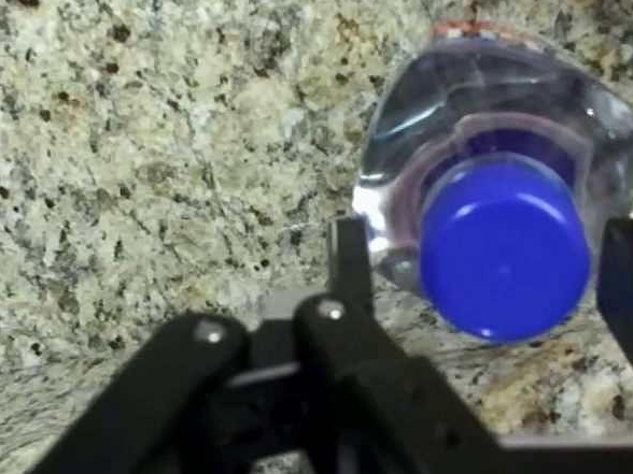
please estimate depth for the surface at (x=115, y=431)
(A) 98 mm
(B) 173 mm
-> (A)
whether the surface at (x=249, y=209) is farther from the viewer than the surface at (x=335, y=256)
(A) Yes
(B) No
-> (A)
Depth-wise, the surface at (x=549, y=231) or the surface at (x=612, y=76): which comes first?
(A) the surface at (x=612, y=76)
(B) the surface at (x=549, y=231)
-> (B)
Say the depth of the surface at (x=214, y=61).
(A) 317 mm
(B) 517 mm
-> (A)
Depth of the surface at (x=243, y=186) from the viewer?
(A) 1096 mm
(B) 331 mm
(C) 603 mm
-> (B)
